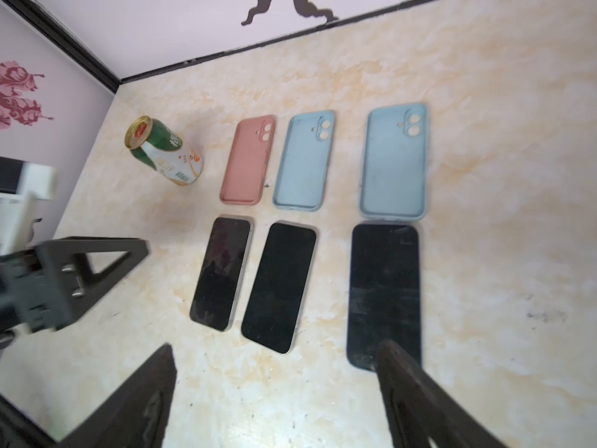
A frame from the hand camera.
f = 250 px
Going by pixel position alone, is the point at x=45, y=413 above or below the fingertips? Below.
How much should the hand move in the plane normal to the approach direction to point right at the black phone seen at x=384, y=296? Right 11.4 cm, then down 10.6 cm.
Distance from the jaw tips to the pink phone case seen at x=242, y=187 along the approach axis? 32.4 cm.
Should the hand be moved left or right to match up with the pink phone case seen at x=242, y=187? Left.
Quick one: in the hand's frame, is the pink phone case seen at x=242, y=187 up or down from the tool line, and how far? Down 5.7 cm.
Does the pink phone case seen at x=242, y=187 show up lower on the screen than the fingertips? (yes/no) No.
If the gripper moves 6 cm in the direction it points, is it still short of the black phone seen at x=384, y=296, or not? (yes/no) Yes.
